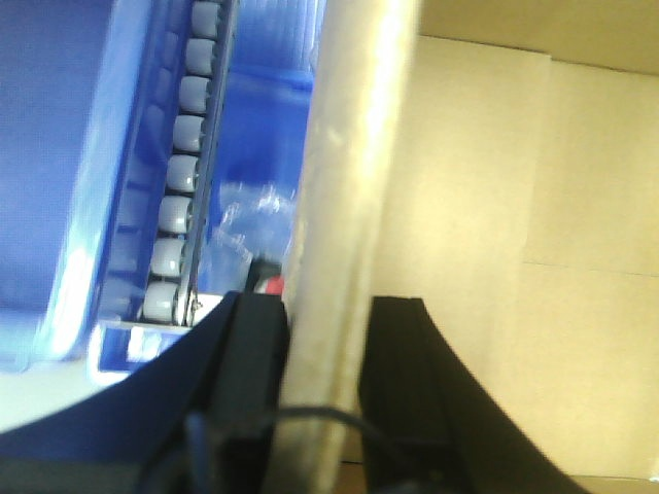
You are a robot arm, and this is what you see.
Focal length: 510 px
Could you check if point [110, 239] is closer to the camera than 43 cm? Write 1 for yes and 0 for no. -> 1
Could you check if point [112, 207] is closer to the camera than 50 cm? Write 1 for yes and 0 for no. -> 1
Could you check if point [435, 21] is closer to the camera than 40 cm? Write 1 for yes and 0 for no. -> 1
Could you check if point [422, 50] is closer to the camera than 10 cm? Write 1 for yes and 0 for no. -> 0
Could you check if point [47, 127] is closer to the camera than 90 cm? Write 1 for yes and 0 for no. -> 1
